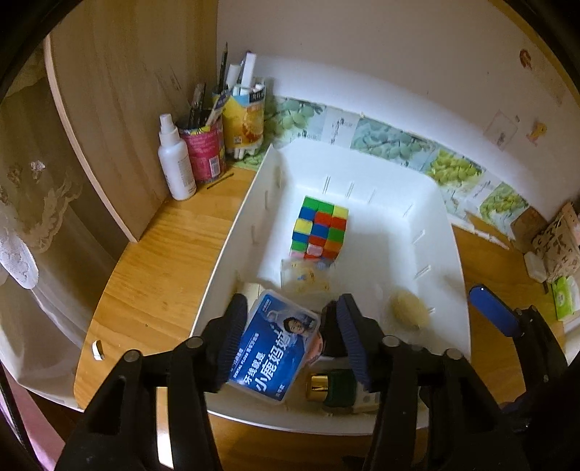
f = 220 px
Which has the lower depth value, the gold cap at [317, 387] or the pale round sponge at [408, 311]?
The gold cap.

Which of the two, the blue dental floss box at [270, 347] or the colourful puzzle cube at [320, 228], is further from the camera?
The colourful puzzle cube.

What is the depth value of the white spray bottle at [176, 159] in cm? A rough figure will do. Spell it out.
Twenty-five centimetres.

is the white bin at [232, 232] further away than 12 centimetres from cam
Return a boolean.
True

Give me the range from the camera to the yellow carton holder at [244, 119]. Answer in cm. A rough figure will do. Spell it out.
Thirty centimetres.

